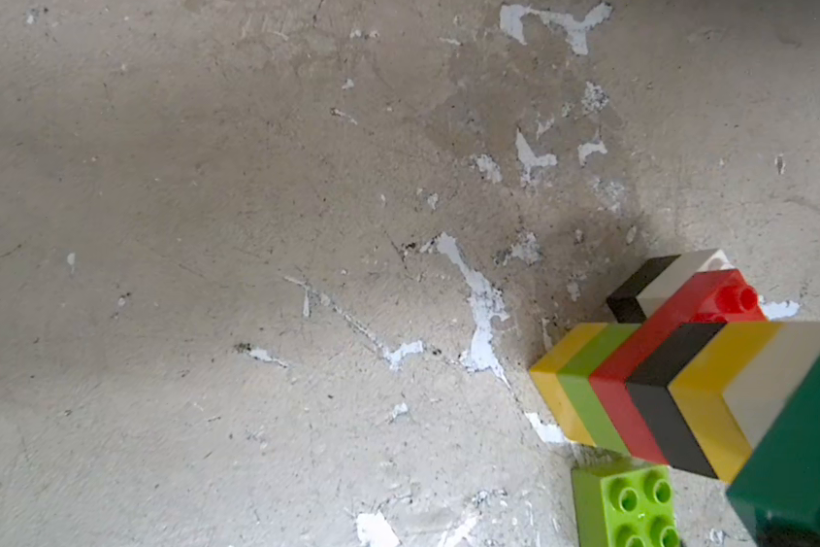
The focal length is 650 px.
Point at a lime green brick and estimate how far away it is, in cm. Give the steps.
Location: (622, 493)
Edge pixels: (576, 522), (672, 508)
Span in the image = √((672 - 576)² + (522 - 508)²) = 97 px
True span ≈ 3.7 cm
Depth = focal length × true span / span in the image = 650 × 3.7 / 97 = 24.8 cm
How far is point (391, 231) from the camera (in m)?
0.25
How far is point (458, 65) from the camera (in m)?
0.27
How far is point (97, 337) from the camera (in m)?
0.21
